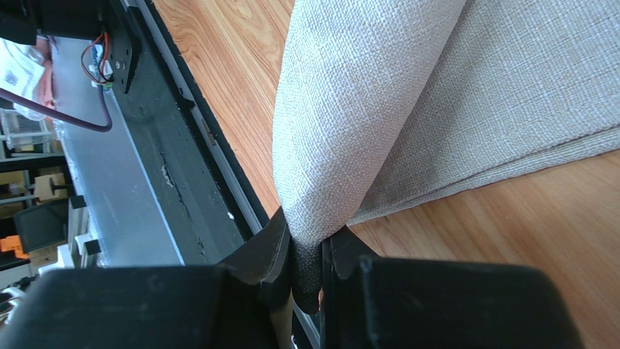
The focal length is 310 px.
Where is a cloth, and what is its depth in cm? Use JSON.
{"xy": [360, 102], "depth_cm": 9.7}
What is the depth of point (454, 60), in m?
0.11
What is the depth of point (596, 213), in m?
0.09
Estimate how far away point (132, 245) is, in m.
0.46
